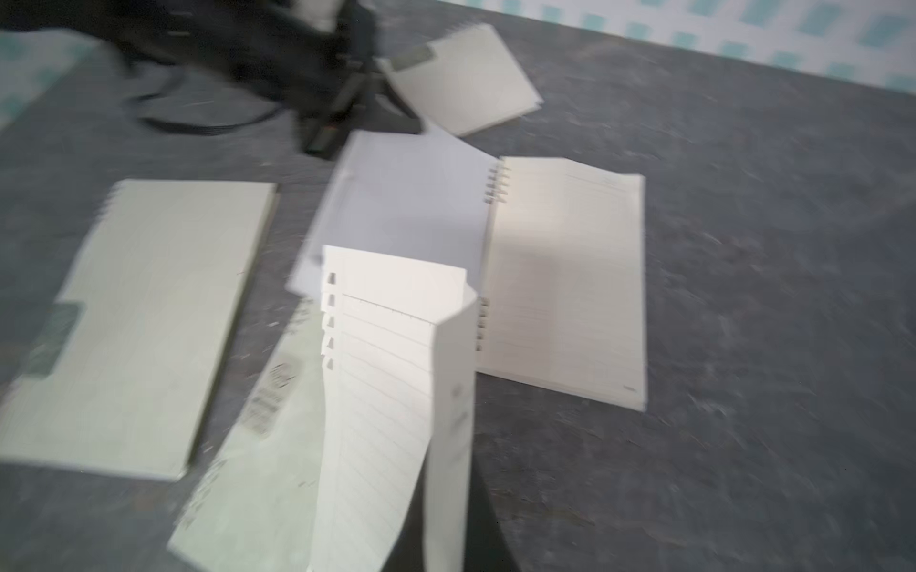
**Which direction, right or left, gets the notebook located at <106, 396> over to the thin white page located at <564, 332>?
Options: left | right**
right

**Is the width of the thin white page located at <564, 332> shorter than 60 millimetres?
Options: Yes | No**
No

